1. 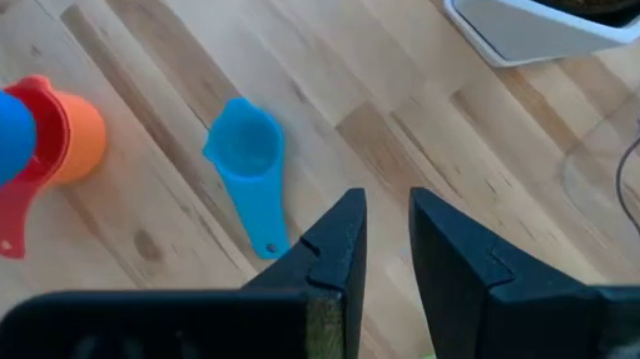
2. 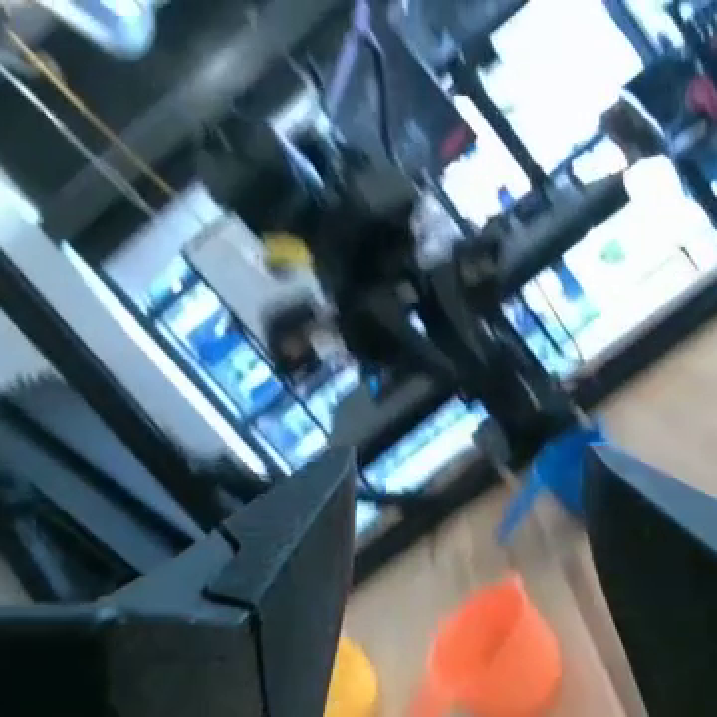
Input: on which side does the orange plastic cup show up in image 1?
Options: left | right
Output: left
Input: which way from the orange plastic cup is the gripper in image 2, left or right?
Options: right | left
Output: left
